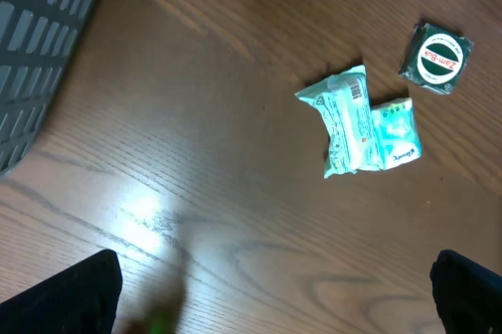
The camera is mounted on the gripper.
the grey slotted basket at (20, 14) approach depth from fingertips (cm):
14.7
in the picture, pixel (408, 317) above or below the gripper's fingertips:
below
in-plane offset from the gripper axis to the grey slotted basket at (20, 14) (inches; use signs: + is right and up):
-6.2, 2.5
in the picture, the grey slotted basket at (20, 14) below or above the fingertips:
above
